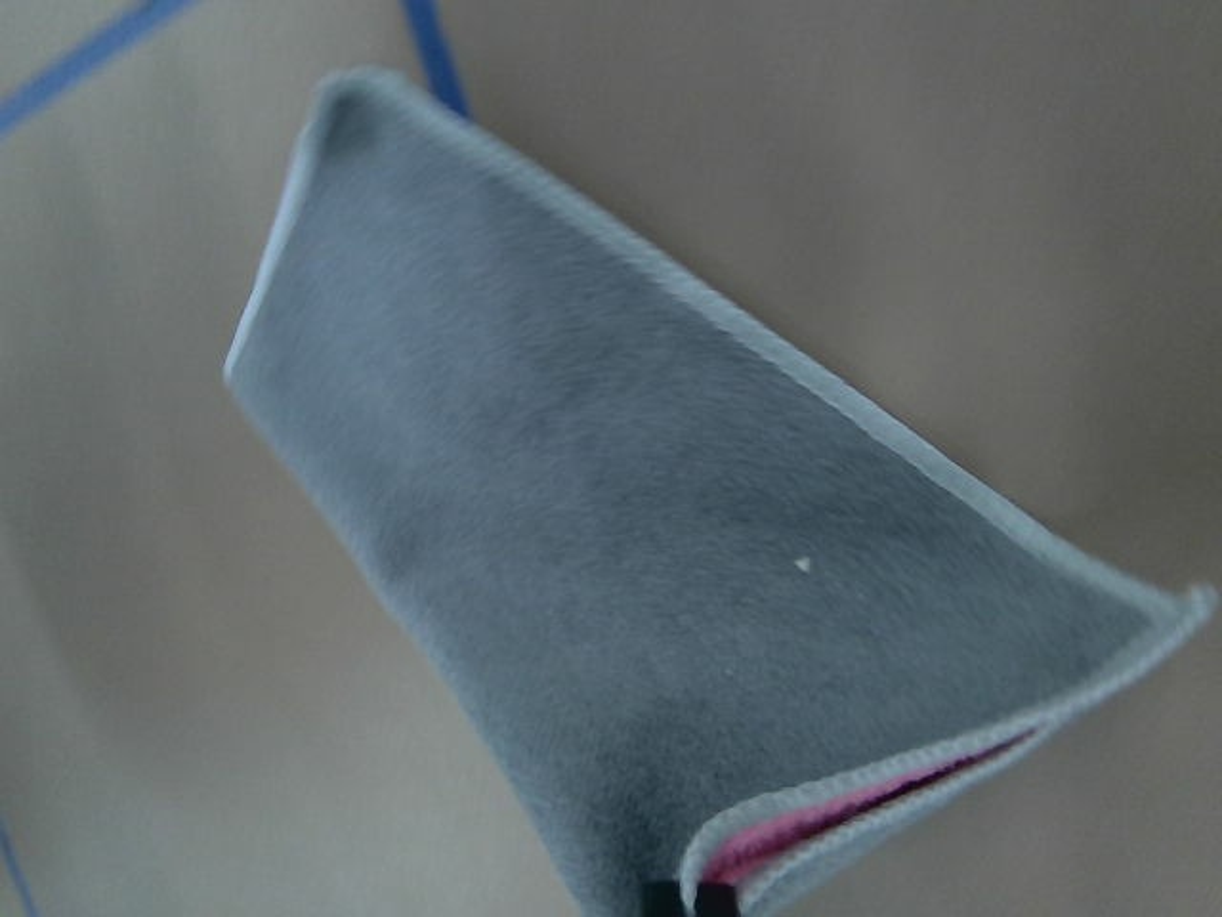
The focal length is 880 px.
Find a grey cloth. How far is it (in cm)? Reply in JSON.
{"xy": [711, 600], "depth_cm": 23.0}
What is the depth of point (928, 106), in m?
0.184
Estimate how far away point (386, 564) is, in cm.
27.6
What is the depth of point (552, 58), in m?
0.217
